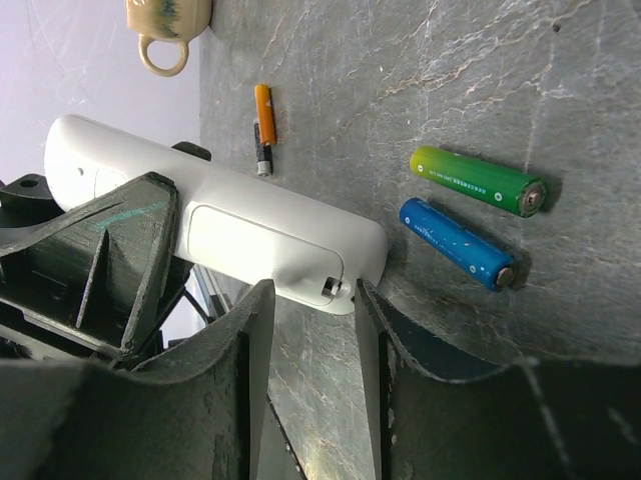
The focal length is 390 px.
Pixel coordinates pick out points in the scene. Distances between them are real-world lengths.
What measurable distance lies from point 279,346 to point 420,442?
23.9cm

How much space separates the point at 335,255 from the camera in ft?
0.469

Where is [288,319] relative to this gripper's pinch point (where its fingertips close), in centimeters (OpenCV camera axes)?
(-1.8, 3.6, 12.1)

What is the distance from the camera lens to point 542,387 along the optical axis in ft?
0.110

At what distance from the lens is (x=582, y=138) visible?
8.7cm

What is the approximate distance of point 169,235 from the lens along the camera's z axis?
0.147 metres

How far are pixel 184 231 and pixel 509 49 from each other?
12.1 centimetres

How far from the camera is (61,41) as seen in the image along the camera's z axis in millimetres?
528

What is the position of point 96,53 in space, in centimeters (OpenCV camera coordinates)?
(-31.2, -26.3, 54.5)

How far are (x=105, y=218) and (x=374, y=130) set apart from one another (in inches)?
4.34

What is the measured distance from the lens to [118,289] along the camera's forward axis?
0.165 meters

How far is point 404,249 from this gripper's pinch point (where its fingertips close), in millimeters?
38

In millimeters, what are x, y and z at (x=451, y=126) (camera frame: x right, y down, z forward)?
(42, -36, 122)

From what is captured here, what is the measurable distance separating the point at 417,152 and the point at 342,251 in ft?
0.143

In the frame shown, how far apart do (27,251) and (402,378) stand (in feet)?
0.549

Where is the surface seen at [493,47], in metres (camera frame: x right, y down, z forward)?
(0.048, -0.053, 0.106)

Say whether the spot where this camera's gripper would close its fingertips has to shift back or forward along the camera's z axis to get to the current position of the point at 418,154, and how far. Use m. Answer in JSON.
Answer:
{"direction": "back", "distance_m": 0.026}

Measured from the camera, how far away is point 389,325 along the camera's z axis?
9.8 centimetres

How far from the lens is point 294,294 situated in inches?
6.10

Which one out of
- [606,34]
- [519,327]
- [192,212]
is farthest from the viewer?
[192,212]

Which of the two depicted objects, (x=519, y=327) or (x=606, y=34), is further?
(x=519, y=327)

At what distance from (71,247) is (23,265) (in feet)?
0.098

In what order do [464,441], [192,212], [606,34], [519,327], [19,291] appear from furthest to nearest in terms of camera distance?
[19,291] → [192,212] → [519,327] → [606,34] → [464,441]

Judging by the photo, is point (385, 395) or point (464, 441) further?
point (385, 395)

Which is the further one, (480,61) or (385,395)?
(480,61)

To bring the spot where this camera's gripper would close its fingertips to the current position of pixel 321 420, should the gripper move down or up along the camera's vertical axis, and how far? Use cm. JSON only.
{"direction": "down", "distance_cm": 8.9}

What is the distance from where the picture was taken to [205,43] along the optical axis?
48.4 cm
